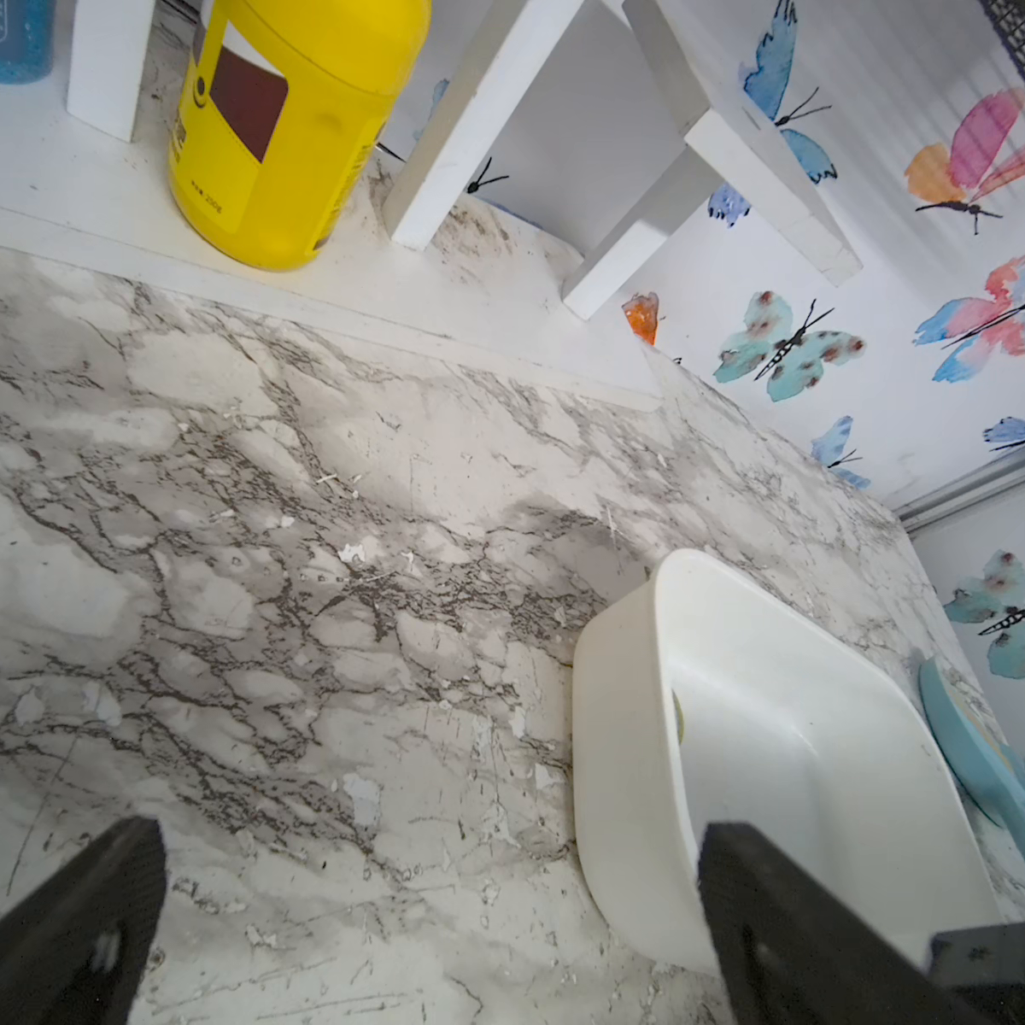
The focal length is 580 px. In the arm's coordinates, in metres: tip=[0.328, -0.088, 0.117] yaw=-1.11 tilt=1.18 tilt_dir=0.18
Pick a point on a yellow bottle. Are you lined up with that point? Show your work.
Yellow bottle: pixel (300, 69)
Spot straight below the gripper: (230, 900)
Error right in the image: about -0.054 m, after correcting for the viewing angle (in raw pixels, the point is right of the landing spot)
Error up in the image: about 0.215 m
Image right, in the arm's axes = (cos(yaw), sin(yaw)) = (cos(-1.11), sin(-1.11)) = (0.445, -0.896)
Image up, in the arm's axes = (-sin(yaw), cos(yaw)) = (0.896, 0.445)
Move = error right * image right + error up * image up = -0.054 * (0.445, -0.896) + 0.215 * (0.896, 0.445) = (0.169, 0.144) m
New position = tip + move = (0.328, -0.088) + (0.169, 0.144) = (0.497, 0.056) m
Length of the move = sqrt(0.169^2 + 0.144^2) = 0.222 m
Lined up (within 0.02 m)? 0.222 >= 0.02, so no
